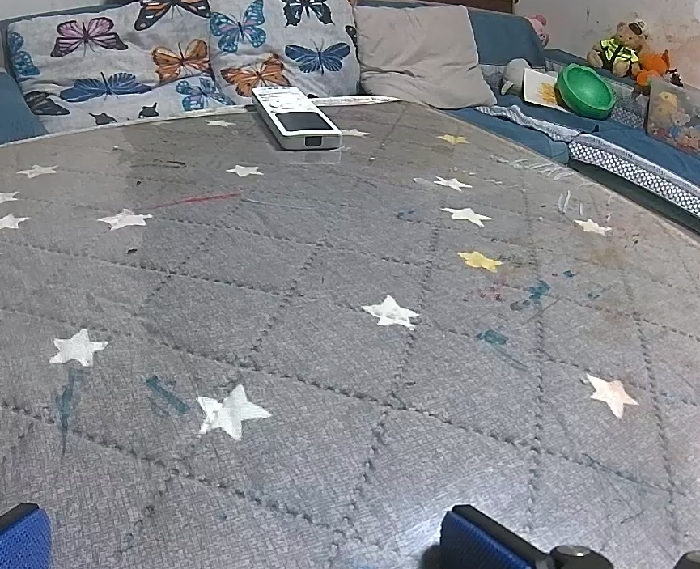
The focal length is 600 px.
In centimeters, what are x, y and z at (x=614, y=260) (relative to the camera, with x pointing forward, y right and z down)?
(32.7, 15.3, -1.8)

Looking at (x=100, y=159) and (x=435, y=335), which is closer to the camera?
(x=435, y=335)

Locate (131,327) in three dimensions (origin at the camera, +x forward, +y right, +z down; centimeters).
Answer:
(22.3, -8.4, 1.6)

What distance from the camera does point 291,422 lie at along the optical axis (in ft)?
0.61

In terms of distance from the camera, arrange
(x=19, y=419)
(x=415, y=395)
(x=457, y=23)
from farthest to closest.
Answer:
1. (x=457, y=23)
2. (x=415, y=395)
3. (x=19, y=419)

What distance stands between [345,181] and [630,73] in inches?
98.70

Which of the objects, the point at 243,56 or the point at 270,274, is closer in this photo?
the point at 270,274

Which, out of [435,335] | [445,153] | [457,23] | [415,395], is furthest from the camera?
[457,23]

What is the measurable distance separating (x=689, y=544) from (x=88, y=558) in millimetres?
176

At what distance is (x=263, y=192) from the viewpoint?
1.168ft

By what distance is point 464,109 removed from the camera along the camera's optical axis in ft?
7.13

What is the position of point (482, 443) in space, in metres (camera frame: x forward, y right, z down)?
(0.187, 0.044, 0.049)

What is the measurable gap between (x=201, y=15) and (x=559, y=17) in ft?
6.15

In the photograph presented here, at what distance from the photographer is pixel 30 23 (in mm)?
1468

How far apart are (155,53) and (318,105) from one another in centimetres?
130.6

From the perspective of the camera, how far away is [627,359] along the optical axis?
0.24 metres

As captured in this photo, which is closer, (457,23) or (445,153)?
(445,153)

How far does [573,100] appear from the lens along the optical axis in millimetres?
2319

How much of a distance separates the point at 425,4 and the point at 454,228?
2202 mm

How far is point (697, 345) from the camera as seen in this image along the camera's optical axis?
25.9 cm

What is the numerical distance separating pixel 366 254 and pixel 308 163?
0.14m

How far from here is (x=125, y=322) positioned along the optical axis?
0.740ft

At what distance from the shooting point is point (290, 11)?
6.134 feet
